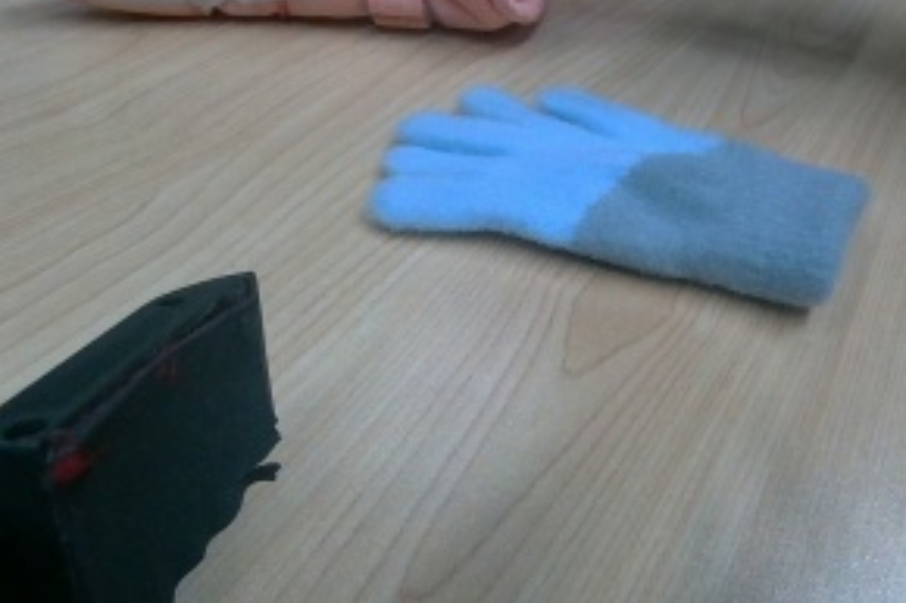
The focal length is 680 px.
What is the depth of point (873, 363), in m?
0.163
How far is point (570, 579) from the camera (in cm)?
12.2
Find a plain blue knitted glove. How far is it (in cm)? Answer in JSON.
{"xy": [573, 176], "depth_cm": 18.9}
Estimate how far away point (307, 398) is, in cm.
14.6
